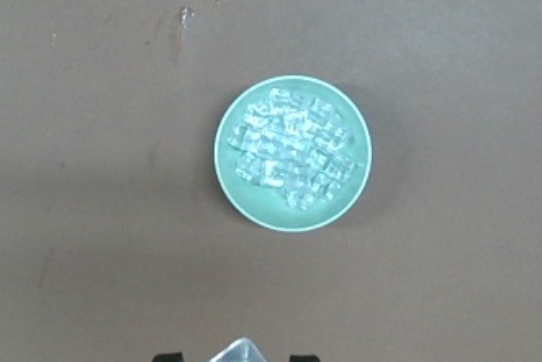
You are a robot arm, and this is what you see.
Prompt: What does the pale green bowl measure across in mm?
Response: Best guess: 136 millimetres.

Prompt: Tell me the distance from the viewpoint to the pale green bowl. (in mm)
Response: It's about 576 millimetres away.

